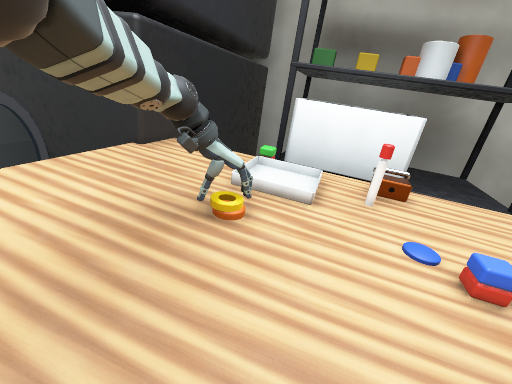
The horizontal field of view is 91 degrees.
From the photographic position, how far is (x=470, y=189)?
1592 millimetres

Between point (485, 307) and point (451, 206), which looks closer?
point (485, 307)

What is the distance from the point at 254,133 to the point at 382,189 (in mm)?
1456

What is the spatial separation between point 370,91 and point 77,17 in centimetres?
233.9

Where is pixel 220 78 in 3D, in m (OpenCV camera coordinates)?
(-0.184, -0.590, 1.306)

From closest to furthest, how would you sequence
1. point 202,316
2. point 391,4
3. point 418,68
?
point 202,316, point 418,68, point 391,4

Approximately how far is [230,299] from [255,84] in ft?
5.701

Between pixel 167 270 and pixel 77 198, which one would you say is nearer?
pixel 167 270

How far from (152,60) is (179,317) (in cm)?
30.5

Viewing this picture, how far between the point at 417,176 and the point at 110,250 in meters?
1.886

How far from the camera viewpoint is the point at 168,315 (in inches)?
11.09

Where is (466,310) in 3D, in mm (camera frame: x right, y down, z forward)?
(298, 168, 356)

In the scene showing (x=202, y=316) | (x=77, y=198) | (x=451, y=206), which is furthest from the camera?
(x=451, y=206)

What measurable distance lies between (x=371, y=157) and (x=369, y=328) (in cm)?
110.9

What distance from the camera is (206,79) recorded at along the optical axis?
118.4 cm

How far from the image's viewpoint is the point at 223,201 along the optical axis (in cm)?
49.5

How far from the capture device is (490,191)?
2.067m

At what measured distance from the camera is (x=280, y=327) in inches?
11.33

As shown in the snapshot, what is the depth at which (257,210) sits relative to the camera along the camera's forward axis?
55.1 centimetres

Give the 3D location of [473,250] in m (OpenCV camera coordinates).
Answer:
(0.452, 0.121, 0.522)

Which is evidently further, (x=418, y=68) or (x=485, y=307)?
(x=418, y=68)

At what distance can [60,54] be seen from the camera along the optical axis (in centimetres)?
19.3

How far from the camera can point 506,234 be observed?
62.1 centimetres
